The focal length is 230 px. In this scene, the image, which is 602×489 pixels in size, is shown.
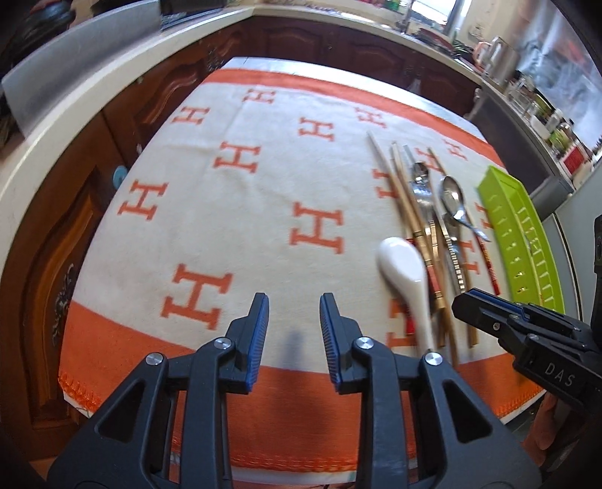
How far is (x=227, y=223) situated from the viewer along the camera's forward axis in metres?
0.192

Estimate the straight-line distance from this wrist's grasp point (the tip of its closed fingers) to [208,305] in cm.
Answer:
7.0

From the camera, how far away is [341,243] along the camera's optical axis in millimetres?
197

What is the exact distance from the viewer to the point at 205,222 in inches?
7.49

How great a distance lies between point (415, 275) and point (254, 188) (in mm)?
165

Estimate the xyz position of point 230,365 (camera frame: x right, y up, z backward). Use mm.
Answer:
(-23, -45, -71)

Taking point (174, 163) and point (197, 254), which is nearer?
point (197, 254)

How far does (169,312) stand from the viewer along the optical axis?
149 mm

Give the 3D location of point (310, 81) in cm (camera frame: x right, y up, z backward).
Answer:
(2.9, 28.5, -35.7)

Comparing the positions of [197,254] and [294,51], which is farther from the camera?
[294,51]

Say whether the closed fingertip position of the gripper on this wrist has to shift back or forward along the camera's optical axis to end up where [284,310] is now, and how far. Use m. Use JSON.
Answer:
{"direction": "forward", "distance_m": 0.033}

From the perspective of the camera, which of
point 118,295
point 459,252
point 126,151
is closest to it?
point 118,295

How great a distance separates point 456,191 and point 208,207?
11.73 inches

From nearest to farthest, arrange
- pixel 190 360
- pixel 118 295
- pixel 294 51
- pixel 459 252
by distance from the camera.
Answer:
pixel 190 360 → pixel 118 295 → pixel 459 252 → pixel 294 51

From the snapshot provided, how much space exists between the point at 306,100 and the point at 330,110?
4.1 cm

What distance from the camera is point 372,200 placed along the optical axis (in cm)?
22.8

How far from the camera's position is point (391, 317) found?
0.170 m

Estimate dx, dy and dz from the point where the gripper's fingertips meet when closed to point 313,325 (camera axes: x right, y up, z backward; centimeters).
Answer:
(1.3, -3.0, -3.0)

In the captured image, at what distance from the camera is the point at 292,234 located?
19.6 cm

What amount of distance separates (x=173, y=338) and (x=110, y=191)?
10.61 inches

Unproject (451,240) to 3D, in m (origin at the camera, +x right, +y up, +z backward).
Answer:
(0.169, -0.004, -0.210)

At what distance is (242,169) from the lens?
0.738 feet

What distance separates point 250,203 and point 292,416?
0.178 metres

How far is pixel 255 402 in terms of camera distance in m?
0.127

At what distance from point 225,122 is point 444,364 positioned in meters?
0.313

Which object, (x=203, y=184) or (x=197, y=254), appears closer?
(x=197, y=254)

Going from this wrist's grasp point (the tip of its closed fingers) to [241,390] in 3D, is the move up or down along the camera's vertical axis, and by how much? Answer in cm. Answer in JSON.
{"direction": "down", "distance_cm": 1.8}
